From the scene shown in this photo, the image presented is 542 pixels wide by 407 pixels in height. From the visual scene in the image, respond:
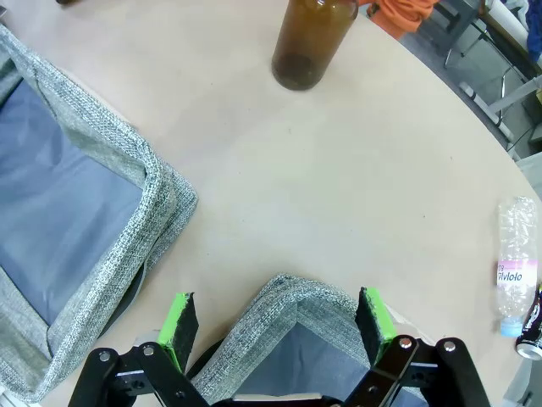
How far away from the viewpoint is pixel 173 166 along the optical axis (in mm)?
266

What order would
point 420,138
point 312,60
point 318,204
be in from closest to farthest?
point 312,60 < point 318,204 < point 420,138

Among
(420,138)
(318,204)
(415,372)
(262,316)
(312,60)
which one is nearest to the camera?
(415,372)

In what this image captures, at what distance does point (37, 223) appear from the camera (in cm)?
23.0

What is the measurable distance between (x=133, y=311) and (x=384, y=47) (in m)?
0.406

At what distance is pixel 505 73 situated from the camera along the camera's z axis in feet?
4.358

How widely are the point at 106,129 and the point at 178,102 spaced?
13.3 centimetres

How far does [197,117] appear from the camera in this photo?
0.276 meters

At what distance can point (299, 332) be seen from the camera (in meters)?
0.252

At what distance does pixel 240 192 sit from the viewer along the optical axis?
0.272 metres

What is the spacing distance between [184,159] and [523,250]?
0.450m

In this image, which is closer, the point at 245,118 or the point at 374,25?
the point at 245,118

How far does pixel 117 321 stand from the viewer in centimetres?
23.7

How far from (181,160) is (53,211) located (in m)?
0.135

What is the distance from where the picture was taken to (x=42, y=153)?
240 millimetres

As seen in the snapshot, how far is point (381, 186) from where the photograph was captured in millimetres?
295

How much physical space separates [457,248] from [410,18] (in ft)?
1.278

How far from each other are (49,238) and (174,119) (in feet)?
0.543

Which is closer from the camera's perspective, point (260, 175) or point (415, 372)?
point (415, 372)

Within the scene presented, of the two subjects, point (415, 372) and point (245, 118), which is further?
point (245, 118)

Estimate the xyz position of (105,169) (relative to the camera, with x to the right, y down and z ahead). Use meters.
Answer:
(-0.152, -0.038, 0.248)

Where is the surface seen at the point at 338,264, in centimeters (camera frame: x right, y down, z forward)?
(6.2, 5.0, 27.6)

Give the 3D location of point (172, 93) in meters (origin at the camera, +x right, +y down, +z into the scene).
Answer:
(-0.099, -0.116, 0.276)
